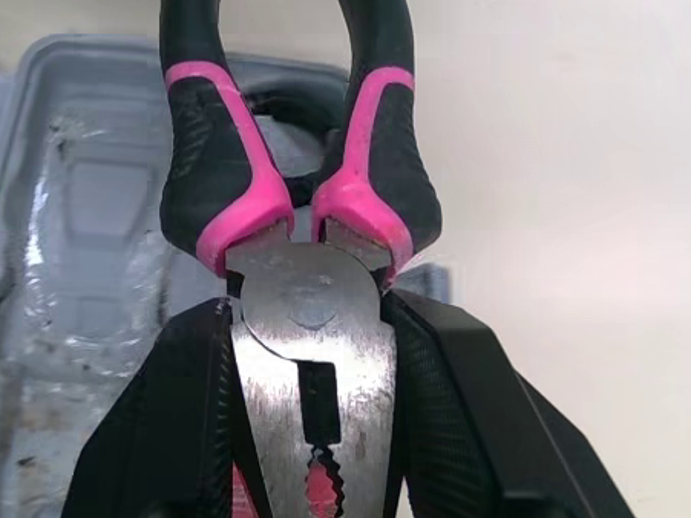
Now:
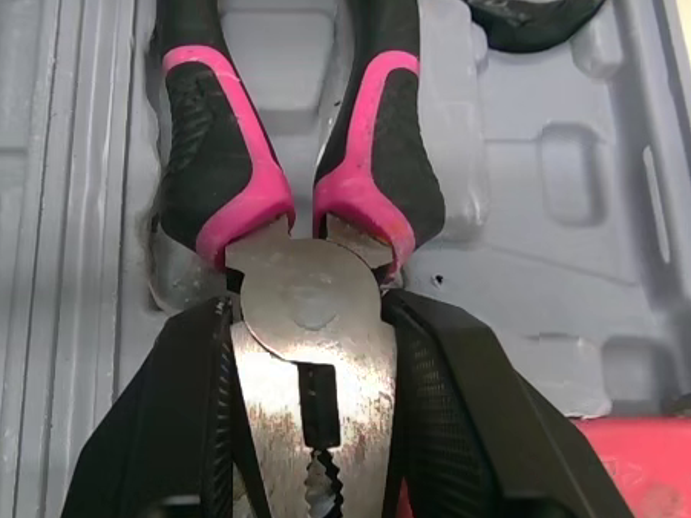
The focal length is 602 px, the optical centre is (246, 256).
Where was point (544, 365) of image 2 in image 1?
hidden
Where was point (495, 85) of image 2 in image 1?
hidden
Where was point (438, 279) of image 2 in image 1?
hidden
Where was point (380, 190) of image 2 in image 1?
moved
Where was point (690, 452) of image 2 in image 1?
hidden
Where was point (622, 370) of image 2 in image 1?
hidden
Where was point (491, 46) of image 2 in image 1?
hidden
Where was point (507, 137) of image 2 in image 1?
hidden
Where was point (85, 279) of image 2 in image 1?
out of view
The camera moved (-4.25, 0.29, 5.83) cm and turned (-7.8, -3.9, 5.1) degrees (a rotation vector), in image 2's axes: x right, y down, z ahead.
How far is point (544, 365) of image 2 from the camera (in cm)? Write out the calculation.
Same point in image 1: hidden, so can't triangulate
Depth: about 11.5 cm
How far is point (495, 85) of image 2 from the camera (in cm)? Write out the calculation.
Same point in image 1: hidden, so can't triangulate
Depth: about 13.8 cm
